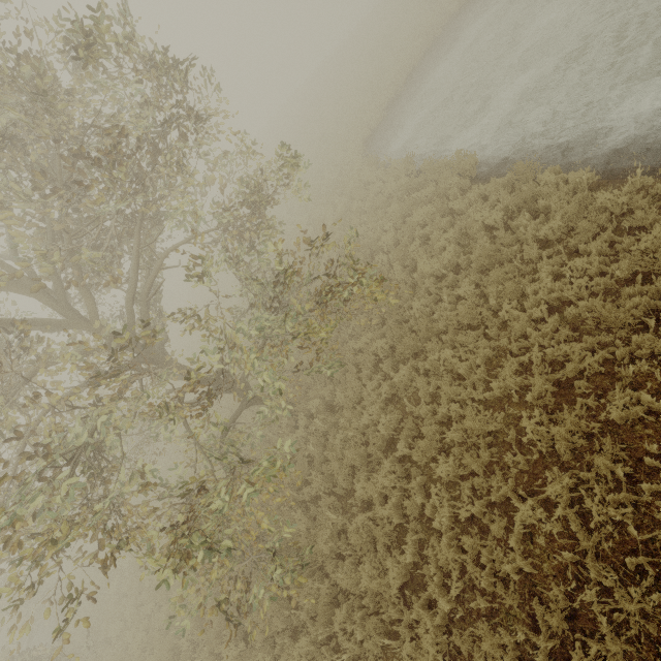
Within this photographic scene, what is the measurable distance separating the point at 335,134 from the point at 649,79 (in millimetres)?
17051

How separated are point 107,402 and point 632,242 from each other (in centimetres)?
964

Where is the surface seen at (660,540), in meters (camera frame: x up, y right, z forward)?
(-2.75, 4.32, 4.32)

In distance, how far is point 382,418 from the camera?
314 inches

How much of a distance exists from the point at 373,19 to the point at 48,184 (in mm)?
34009

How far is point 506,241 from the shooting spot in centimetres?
777

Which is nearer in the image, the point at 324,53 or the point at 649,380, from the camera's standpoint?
the point at 649,380

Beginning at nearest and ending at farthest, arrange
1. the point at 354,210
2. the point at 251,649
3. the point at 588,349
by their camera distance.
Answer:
the point at 588,349, the point at 251,649, the point at 354,210

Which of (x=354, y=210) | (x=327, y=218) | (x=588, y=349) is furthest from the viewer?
(x=327, y=218)

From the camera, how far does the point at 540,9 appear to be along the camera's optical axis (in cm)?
1219

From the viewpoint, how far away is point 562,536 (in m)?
5.02

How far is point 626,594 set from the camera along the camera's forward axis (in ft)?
13.9

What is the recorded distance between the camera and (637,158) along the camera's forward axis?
22.7 ft

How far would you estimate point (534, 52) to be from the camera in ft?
37.2

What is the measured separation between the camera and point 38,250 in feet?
19.4

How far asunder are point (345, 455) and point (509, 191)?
8116mm

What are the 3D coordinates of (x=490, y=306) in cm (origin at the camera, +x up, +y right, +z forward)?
(57, 373, 773)

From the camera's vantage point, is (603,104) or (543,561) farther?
(603,104)

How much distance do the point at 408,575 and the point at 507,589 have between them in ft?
5.94

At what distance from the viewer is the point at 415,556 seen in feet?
20.7

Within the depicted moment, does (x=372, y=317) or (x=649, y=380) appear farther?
(x=372, y=317)

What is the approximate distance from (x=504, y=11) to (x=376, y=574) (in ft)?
67.7

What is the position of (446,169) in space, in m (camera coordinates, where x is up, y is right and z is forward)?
(5.59, 4.05, 11.51)
